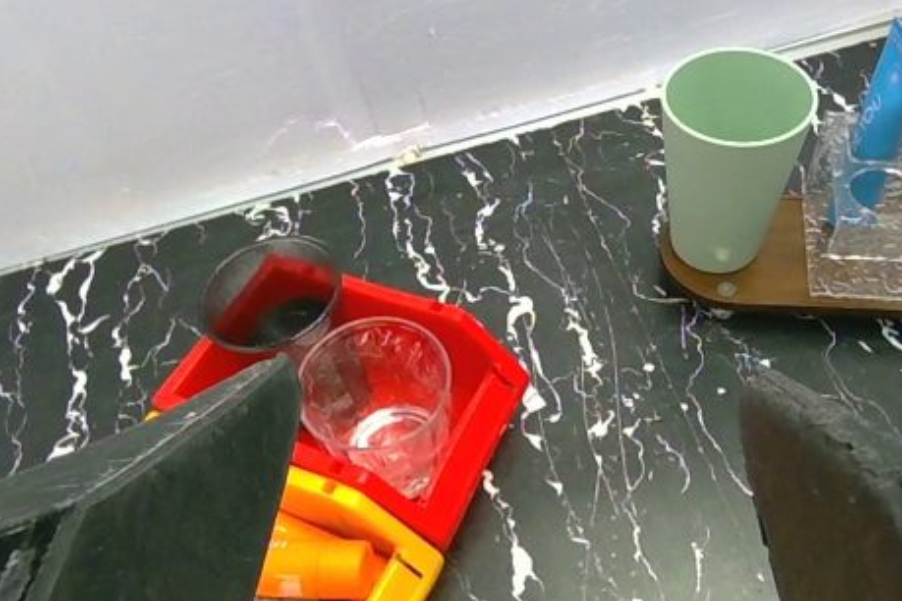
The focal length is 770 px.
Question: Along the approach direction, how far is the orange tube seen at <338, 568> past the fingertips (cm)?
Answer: Around 5.6 centimetres

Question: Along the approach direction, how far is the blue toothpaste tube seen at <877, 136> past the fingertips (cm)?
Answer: Around 28.1 centimetres

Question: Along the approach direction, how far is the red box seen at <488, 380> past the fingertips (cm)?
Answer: Around 17.5 centimetres

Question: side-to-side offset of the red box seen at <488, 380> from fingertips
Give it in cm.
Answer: 2.1 centimetres left

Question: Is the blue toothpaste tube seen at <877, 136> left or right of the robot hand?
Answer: Right

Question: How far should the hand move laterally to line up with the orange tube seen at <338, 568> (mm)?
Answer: 90 millimetres left

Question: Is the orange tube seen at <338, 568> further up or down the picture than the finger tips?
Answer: Down

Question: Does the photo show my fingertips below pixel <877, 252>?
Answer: Yes

